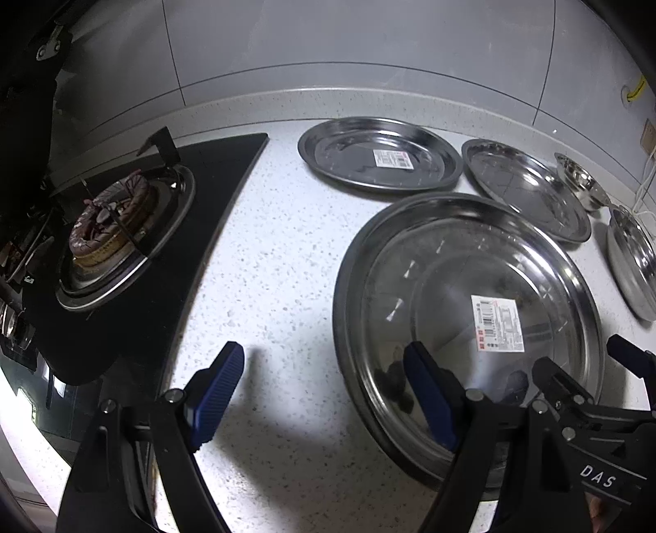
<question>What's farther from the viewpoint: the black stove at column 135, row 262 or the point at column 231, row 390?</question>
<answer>The black stove at column 135, row 262</answer>
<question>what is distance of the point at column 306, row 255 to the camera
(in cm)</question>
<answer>17 cm</answer>
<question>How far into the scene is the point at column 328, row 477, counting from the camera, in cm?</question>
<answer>9 cm</answer>
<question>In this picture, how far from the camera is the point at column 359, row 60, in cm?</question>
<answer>25 cm</answer>
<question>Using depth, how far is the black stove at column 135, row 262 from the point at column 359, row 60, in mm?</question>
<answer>356 mm</answer>
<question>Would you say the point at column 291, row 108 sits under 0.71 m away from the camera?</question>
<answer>Yes</answer>
